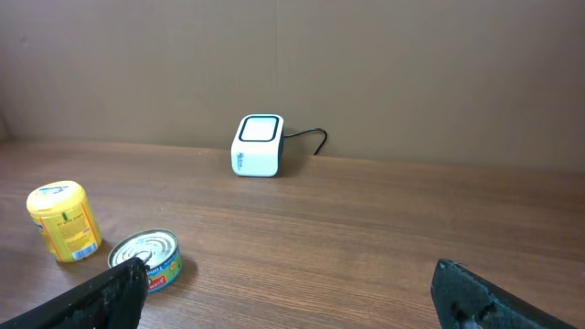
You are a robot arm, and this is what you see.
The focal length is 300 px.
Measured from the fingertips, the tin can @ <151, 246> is 299 mm away.
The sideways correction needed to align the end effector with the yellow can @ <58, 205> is 267 mm left.
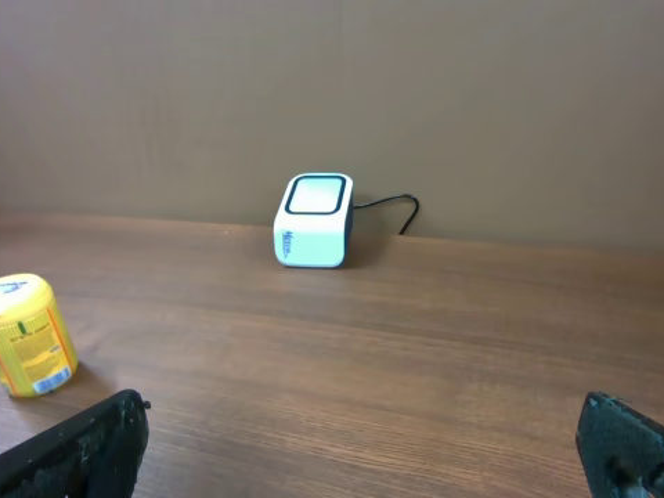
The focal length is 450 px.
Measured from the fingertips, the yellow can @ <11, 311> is 358 mm away.
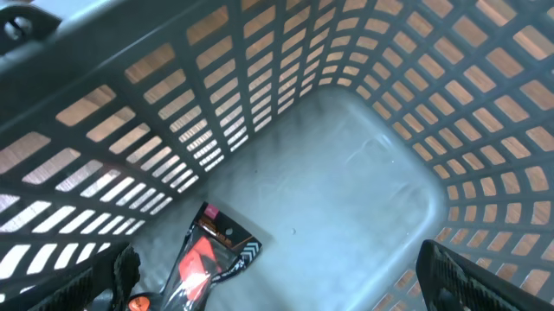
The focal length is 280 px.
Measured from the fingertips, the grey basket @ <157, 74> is 113 mm away.
